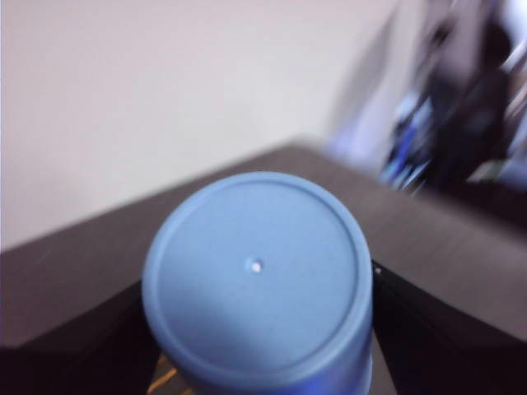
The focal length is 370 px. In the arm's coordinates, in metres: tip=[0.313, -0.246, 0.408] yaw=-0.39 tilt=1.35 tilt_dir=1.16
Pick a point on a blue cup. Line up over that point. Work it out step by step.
Blue cup: at (257, 276)
Spot straight below the gripper: (269, 273)
Gap right in the picture: about -0.005 m
Gap up in the picture: about -0.031 m
Picture right, in the arm's axes = (cos(yaw), sin(yaw)) = (cos(-0.39), sin(-0.39)) = (0.925, -0.380)
Picture up, in the arm's axes = (-sin(yaw), cos(yaw)) = (0.380, 0.925)
Move = gap right * picture right + gap up * picture up = -0.005 * (0.925, -0.380) + (-0.031) * (0.380, 0.925) = (-0.016, -0.027) m
New position = tip + move = (0.313, -0.246) + (-0.016, -0.027) = (0.297, -0.273) m
Distance to move = sqrt((-0.016)^2 + (-0.027)^2) = 0.031 m
Lined up to begin with (within 0.02 m)? 0.031 >= 0.02, so no
